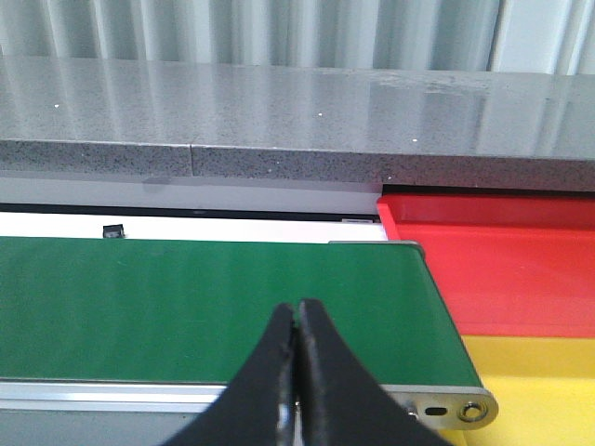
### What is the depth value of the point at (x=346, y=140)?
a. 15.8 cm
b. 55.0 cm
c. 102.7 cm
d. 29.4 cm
b

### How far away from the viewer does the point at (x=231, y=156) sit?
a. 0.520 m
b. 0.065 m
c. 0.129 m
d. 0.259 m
a

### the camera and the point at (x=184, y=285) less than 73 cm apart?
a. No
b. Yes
b

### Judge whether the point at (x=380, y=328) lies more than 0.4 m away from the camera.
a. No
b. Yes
a

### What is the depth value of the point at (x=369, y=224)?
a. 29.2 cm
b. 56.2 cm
b

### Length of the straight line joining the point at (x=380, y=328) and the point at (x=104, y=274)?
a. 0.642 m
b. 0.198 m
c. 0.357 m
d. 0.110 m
b

